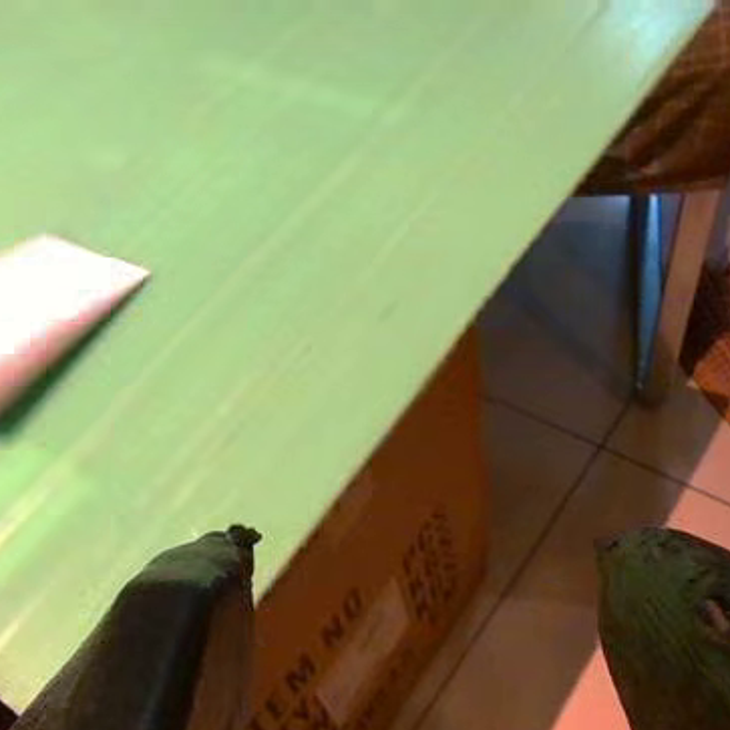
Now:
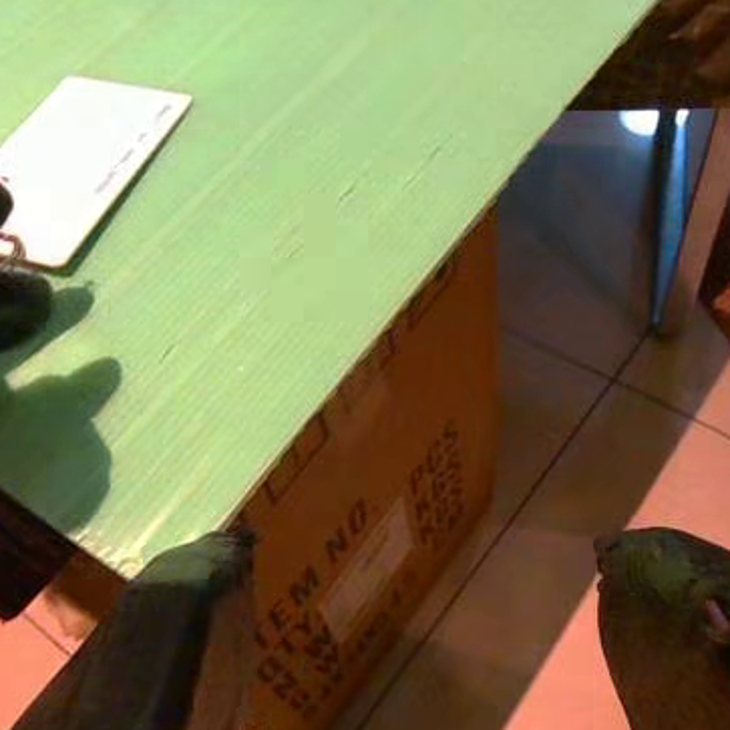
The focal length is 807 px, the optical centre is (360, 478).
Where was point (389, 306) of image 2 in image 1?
[362, 438]
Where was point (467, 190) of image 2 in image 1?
[434, 321]
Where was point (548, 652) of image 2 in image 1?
[549, 724]
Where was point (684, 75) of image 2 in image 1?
[649, 163]
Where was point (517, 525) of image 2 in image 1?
[513, 596]
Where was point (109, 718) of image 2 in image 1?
on the gripper
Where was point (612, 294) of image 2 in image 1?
[595, 363]
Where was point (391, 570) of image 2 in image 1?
[387, 649]
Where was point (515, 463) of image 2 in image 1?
[508, 533]
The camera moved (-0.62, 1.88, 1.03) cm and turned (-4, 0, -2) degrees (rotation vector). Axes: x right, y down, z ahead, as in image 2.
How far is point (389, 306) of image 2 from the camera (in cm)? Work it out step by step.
Same point in image 1: (362, 438)
Lens distortion: small
With the camera's turn undone = (362, 438) rotated by (4, 0, 2) degrees = (364, 381)
Disparity in y = 381 - 306 = 75 px
Pixels from centre = 381 - 478 = -97 px
Depth = (focal length * move down - pixels from centre * move ahead) / disparity = (807 * 1.88 - (-97) * 1.03) / 75 = (1517.16 - (-99.91)) / 75 = 1617.07 / 75 = 21.6 cm
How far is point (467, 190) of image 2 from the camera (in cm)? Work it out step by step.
Same point in image 1: (434, 321)
Lens distortion: small
With the camera's turn undone = (434, 321) rotated by (4, 0, 2) degrees = (442, 264)
Disparity in y = 264 - 190 = 74 px
Pixels from centre = 264 - 478 = -214 px
Depth = (focal length * move down - pixels from centre * move ahead) / disparity = (807 * 1.88 - (-214) * 1.03) / 74 = (1517.16 - (-220.42)) / 74 = 1737.58 / 74 = 23.5 cm
